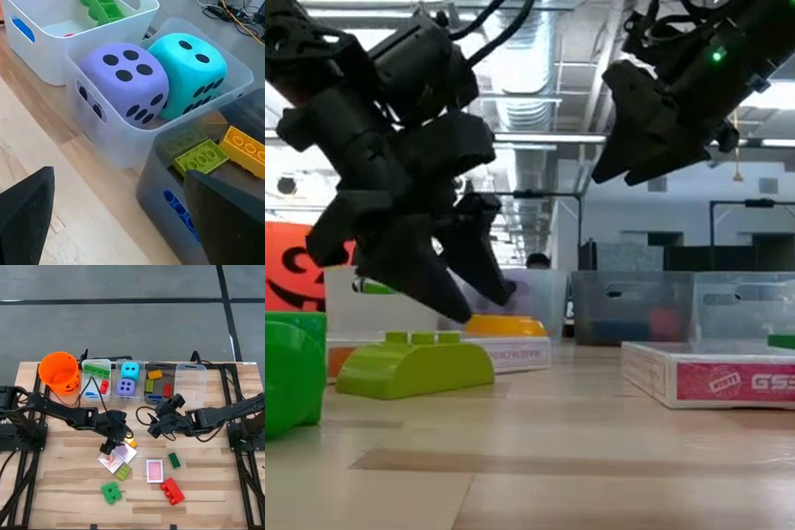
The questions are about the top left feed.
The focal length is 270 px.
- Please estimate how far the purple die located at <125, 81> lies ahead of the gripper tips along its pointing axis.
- That'd be 167 millimetres.
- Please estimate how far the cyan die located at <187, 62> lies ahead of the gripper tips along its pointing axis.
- That'd be 209 millimetres.
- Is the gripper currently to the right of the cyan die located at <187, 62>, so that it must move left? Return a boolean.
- False
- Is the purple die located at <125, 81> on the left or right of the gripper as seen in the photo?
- Right for the purple die located at <125, 81>.
